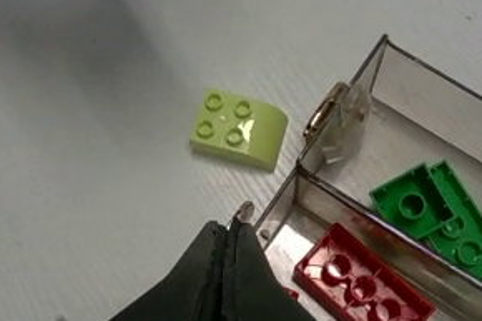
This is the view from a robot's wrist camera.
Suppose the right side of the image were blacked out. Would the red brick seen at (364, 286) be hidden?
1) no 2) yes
2
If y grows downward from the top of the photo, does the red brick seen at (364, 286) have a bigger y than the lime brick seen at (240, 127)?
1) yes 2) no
1
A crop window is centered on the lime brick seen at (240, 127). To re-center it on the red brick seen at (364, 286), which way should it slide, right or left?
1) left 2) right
2
